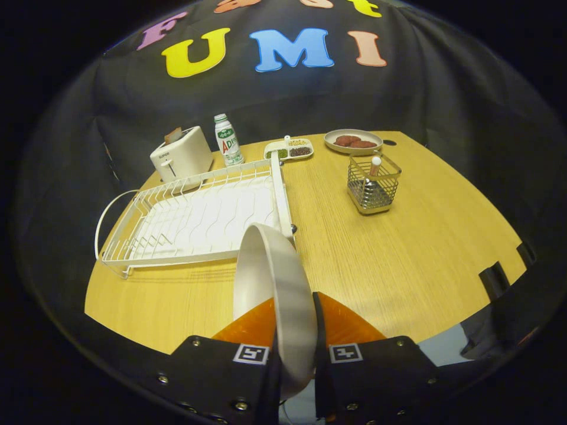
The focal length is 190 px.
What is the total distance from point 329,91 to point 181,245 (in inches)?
35.56

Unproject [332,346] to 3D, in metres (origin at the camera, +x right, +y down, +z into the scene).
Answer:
(0.020, 0.067, 0.063)

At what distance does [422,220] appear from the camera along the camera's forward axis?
28.3 centimetres

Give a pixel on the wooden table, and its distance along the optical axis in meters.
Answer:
(404, 260), 0.232 meters

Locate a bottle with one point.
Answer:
(227, 140)

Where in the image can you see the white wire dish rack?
[196, 219]

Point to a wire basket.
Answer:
(373,188)

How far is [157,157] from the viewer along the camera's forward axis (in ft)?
1.38

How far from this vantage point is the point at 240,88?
2.171ft

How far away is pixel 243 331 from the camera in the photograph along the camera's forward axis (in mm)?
83

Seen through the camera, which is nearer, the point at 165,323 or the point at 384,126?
the point at 165,323

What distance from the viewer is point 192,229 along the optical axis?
1.207 ft

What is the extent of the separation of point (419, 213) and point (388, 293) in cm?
19.8

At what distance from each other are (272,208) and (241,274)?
7.52 inches

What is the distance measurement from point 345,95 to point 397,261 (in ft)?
2.90

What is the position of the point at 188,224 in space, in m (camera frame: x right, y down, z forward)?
(-0.206, 0.028, 0.385)

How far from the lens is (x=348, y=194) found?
1.263 ft

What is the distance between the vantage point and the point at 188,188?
19.47 inches

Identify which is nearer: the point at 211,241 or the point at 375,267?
the point at 375,267

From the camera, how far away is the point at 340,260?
260mm

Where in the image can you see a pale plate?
(274, 283)

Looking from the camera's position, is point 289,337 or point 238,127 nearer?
point 289,337

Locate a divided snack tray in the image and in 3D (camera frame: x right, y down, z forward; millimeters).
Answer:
(290, 149), at (18, -236, 596)
